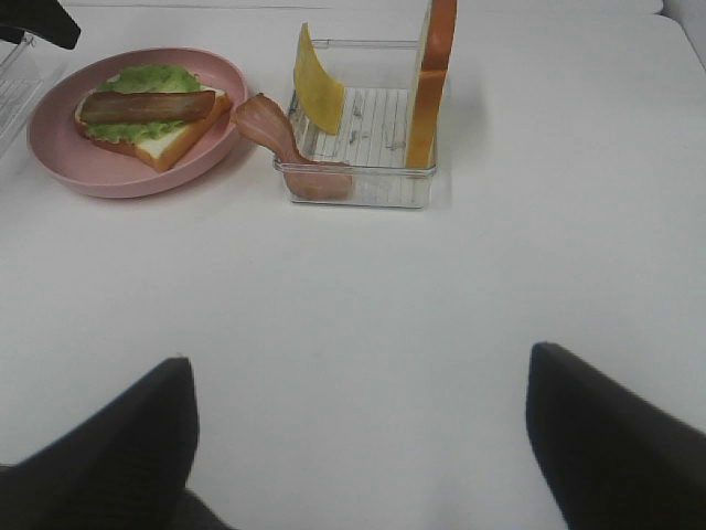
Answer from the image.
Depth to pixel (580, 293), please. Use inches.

16

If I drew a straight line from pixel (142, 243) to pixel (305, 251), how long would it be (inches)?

5

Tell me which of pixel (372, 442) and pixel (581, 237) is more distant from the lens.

pixel (581, 237)

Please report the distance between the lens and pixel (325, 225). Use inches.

18

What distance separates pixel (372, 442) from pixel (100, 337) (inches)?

8

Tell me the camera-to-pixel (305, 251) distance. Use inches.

18

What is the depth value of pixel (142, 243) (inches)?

18

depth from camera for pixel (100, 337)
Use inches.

16

